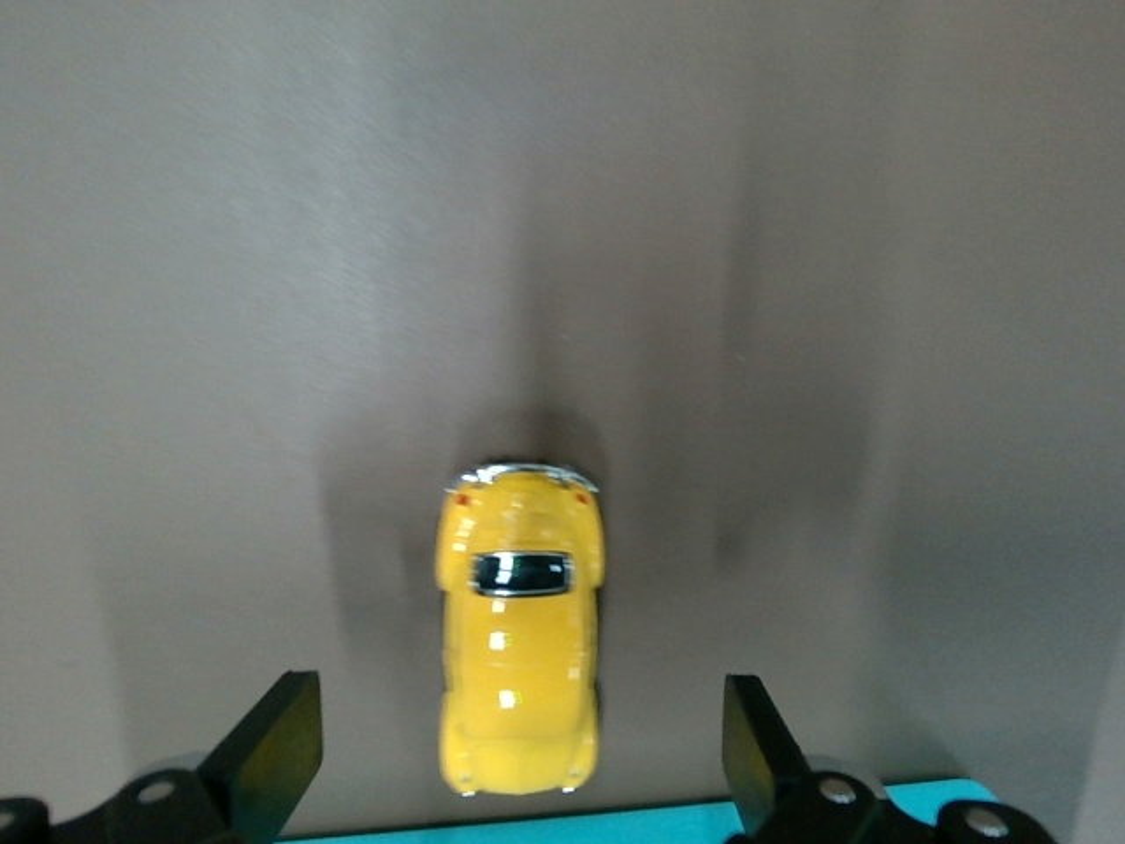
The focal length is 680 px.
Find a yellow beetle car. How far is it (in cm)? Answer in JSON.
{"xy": [521, 549], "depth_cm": 17.3}
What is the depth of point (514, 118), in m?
0.167
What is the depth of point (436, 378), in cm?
18.3
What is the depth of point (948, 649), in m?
0.224
